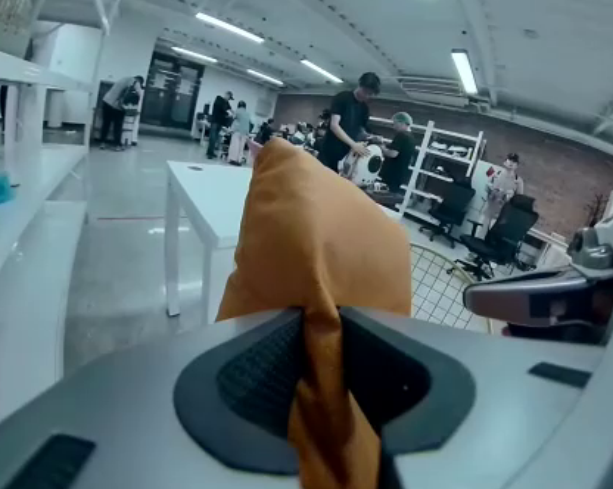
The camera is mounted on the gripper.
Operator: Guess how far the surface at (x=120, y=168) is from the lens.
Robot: 2.47 metres
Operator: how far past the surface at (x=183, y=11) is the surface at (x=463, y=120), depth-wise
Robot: 1.15 metres
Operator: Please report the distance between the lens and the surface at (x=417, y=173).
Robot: 3.84 metres
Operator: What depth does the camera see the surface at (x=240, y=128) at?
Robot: 4.26 metres
